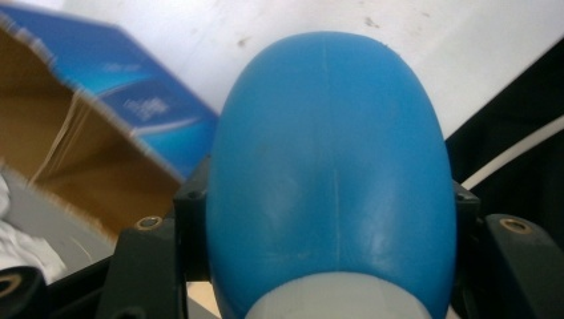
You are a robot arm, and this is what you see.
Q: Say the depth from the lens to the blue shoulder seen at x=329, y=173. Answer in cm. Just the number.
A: 6.5
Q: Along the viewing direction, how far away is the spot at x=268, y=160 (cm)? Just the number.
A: 6.8
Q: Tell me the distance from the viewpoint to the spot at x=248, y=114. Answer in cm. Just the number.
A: 7.3
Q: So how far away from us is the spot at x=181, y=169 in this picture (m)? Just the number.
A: 0.227
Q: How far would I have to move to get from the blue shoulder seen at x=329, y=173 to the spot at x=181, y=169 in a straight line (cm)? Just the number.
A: 18.6
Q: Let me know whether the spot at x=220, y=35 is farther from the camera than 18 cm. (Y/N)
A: Y
